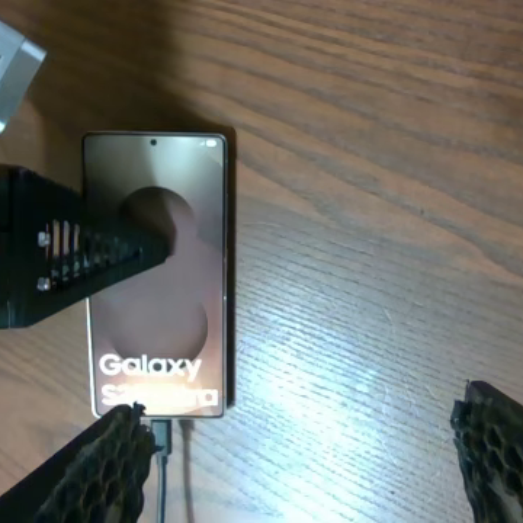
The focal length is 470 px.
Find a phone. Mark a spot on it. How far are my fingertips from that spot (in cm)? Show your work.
Where the fingertips would meet: at (283, 432), depth ≈ 9.5 cm
Phone: at (154, 173), depth ≈ 25.2 cm
Forward = object depth − fingertip depth = 25.2 − 9.5 = 15.7 cm
Right of the fingertips ≈ -7.0 cm
Down from the fingertips ≈ -8.1 cm
Straight-line distance = √(forward² + right² + down²) = √(15.7² + (-7.0)² + (-8.1)²) = 19.0 cm
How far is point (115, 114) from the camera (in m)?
0.276
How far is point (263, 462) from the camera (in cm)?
27.8
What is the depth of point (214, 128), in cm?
25.5
